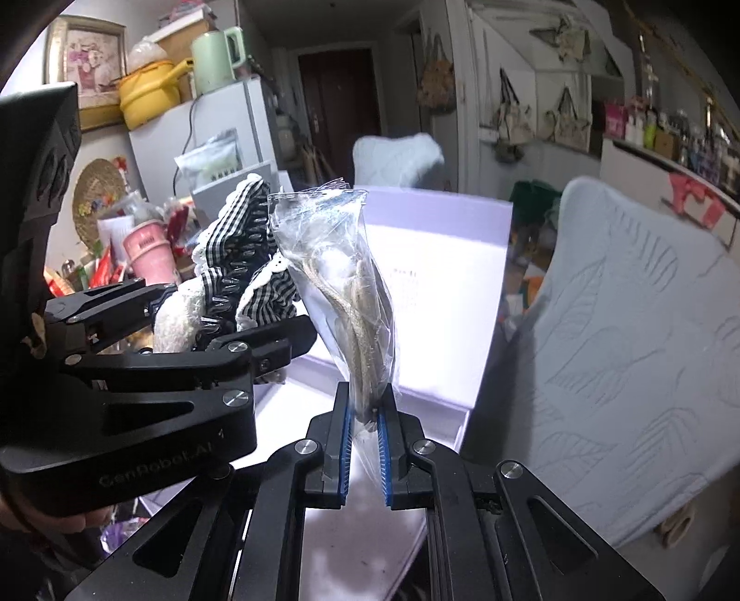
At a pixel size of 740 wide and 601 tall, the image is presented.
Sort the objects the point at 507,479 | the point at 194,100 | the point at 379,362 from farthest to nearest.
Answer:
the point at 194,100
the point at 379,362
the point at 507,479

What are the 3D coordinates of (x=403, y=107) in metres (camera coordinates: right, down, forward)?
(0.427, -2.338, 2.549)

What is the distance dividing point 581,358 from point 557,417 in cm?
9.1

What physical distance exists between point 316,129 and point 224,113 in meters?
2.94

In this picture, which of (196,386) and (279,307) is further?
(279,307)

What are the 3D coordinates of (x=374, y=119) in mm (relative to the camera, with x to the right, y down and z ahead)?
(128, -2529, 3044)

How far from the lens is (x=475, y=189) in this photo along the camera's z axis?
1.67 m

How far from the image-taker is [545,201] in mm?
1442

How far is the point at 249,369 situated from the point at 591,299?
39.6 centimetres

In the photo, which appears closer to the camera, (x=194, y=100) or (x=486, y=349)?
(x=486, y=349)

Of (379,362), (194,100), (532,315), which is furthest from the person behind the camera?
(194,100)

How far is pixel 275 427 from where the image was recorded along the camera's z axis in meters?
0.27

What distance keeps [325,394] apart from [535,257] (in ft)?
5.40

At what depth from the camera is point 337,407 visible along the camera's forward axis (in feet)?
0.32

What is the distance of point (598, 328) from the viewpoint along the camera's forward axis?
28.0cm

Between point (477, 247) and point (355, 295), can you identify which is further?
point (477, 247)

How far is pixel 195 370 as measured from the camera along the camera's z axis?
2.94 inches

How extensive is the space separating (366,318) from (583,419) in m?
0.37

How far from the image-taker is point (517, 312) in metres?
1.16

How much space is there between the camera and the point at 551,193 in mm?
1426

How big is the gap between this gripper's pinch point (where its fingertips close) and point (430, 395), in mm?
112

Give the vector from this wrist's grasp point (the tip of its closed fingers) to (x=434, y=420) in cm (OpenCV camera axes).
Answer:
(6.1, 5.7, 10.8)

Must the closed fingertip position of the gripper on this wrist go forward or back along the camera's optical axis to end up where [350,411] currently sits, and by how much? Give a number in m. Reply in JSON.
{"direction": "back", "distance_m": 0.031}

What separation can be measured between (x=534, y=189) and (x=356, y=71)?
2.77 meters

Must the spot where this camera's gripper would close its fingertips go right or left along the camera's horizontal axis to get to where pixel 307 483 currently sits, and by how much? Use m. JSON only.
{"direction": "left", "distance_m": 0.017}

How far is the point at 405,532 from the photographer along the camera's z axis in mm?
183

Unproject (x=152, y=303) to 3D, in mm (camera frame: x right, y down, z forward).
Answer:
(-108, -6, 116)
